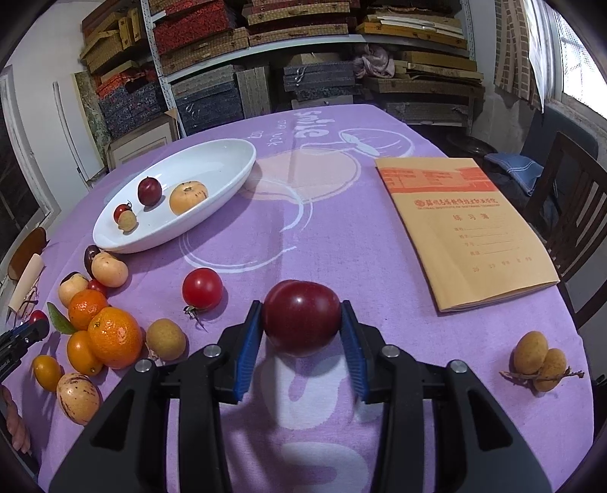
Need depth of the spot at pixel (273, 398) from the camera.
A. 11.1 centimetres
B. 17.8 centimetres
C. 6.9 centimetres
A
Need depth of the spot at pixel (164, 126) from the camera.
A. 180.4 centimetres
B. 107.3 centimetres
B
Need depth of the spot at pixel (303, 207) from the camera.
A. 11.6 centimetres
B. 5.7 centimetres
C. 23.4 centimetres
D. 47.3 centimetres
C
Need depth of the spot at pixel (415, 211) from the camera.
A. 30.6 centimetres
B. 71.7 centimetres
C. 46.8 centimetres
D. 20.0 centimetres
D
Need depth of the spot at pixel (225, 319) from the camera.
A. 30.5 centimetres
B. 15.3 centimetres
B
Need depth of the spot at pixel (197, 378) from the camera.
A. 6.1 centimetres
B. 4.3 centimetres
A
